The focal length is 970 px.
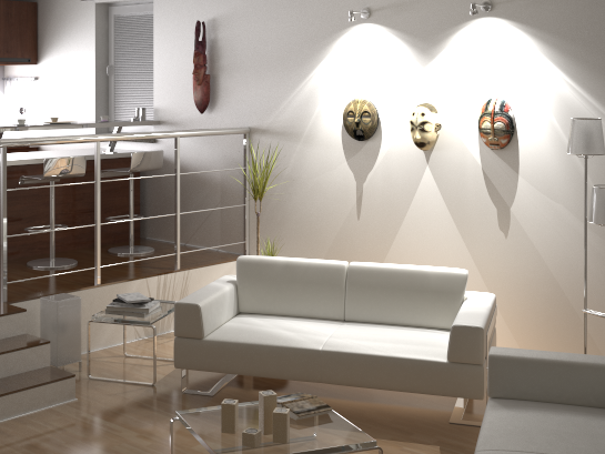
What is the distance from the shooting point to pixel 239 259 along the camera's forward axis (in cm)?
636

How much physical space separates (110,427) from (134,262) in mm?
2415

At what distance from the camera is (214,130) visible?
7.52 m

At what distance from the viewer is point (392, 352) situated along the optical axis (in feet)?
18.1

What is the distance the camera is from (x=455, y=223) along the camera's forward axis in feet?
22.0

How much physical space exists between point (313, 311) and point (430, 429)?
3.54ft

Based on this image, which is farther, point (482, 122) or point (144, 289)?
point (144, 289)

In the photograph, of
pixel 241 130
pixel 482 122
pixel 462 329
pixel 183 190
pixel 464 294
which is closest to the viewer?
pixel 462 329

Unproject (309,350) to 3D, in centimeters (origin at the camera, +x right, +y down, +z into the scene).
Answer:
(3, 68, 559)

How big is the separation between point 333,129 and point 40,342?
8.78 ft

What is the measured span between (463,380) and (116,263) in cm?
323

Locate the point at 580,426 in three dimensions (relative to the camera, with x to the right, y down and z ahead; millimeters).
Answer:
(1172, 832, 4379)

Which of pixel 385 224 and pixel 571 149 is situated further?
pixel 385 224

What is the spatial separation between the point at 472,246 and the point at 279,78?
80.7 inches

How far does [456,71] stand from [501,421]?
9.21 ft

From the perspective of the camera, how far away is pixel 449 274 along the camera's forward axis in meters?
6.00

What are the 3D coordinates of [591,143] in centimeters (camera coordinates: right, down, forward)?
(156, -46, 538)

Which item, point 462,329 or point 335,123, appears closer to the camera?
point 462,329

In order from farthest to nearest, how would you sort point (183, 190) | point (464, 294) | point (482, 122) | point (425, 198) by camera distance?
1. point (183, 190)
2. point (425, 198)
3. point (482, 122)
4. point (464, 294)

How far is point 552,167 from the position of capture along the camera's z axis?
6.19 m

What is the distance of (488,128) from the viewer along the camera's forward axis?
251 inches

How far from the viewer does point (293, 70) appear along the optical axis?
7.45 metres

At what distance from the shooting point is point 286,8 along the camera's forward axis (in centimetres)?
743
